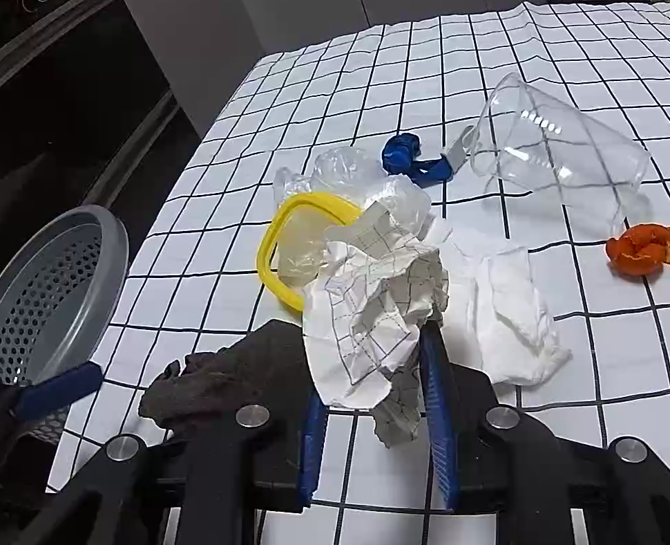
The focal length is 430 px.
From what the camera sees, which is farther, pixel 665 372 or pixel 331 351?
pixel 665 372

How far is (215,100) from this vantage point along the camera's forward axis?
0.986 m

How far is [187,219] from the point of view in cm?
36.1

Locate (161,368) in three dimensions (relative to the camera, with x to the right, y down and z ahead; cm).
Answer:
(-11.7, 6.5, 26.4)

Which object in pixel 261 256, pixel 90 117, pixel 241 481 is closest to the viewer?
pixel 241 481

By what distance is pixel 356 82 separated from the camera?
42.1 cm

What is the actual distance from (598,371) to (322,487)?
0.461ft

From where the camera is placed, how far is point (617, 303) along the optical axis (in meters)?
0.183

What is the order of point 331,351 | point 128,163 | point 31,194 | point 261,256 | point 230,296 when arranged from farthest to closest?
point 128,163
point 31,194
point 230,296
point 261,256
point 331,351

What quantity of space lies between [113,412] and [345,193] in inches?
8.48

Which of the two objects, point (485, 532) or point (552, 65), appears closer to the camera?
point (485, 532)

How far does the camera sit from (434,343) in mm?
104

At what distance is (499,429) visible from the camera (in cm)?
7.3

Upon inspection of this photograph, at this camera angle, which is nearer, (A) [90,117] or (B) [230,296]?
(B) [230,296]

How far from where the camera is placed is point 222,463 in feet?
0.223

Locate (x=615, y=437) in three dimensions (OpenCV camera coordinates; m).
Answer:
(0.119, 0.075, 0.146)

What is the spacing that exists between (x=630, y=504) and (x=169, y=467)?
84mm

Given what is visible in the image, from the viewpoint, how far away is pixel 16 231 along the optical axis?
1.616 feet

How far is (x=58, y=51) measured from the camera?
53.0 centimetres

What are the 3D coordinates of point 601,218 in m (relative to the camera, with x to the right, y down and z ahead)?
(0.158, -0.030, 0.216)

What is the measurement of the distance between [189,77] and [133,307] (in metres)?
0.767

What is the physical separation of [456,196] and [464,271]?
0.067 metres

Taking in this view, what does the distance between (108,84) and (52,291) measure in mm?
415
